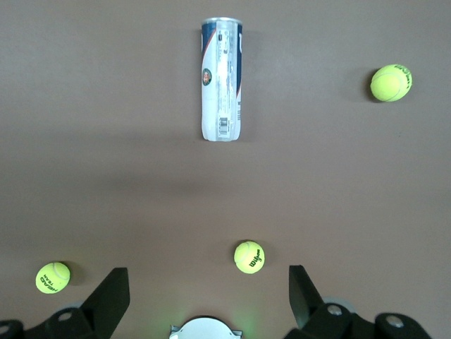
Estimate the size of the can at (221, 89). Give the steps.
Actual size ≈ 20.8 cm
Edges: (221, 18), (221, 140)
Size in the image = 140 − 18 = 122 px
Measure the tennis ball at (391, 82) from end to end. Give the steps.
Actual size ≈ 6.6 cm
Edges: (391, 64), (391, 101)
Size in the image = 101 − 64 = 37 px
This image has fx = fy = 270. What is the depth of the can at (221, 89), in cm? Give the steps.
Depth = focal length × actual size / size in the image = 270 × 20.8 / 122 = 46.0 cm
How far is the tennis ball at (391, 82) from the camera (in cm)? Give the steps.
Depth = focal length × actual size / size in the image = 270 × 6.6 / 37 = 48.2 cm
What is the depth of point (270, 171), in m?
0.595
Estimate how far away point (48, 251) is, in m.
0.653
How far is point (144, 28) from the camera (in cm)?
52.1
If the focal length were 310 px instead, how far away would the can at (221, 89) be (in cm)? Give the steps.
Depth = focal length × actual size / size in the image = 310 × 20.8 / 122 = 52.9 cm
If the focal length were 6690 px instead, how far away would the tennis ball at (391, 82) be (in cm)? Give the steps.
Depth = focal length × actual size / size in the image = 6690 × 6.6 / 37 = 1193.4 cm
